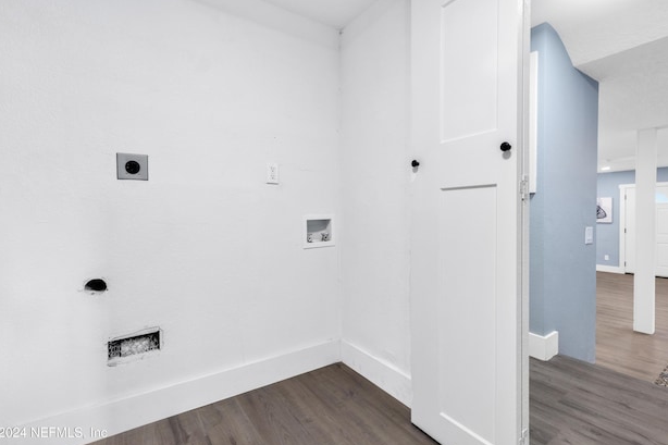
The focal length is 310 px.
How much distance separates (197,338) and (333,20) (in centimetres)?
219

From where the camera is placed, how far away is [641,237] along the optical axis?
3.50 meters

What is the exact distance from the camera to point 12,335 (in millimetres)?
1355

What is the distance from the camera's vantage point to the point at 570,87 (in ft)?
8.01

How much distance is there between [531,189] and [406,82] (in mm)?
1291

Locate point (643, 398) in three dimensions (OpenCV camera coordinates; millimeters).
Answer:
(1762, 1003, 1788)

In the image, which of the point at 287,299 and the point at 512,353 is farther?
the point at 287,299

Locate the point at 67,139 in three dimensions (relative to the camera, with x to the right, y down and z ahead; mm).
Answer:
(-1219, -379, 1443)

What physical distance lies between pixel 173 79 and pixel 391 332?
1.87m

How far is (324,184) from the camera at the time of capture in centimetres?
222

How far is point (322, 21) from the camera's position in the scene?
2138 millimetres

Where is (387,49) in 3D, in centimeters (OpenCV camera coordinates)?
(32, -103, 187)

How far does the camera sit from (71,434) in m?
1.45

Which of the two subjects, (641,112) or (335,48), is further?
(641,112)

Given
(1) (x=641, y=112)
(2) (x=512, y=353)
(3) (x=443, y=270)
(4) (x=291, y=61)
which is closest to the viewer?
(2) (x=512, y=353)

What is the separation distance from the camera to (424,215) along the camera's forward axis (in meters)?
1.51

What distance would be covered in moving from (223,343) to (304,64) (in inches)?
72.2

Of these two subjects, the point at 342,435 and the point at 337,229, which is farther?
the point at 337,229

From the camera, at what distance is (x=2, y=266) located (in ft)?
4.39

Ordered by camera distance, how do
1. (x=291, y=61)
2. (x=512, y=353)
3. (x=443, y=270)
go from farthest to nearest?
(x=291, y=61)
(x=443, y=270)
(x=512, y=353)

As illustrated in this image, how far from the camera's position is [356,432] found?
1.53 meters

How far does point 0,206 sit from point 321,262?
1623 mm

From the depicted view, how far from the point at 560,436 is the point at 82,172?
8.46 ft
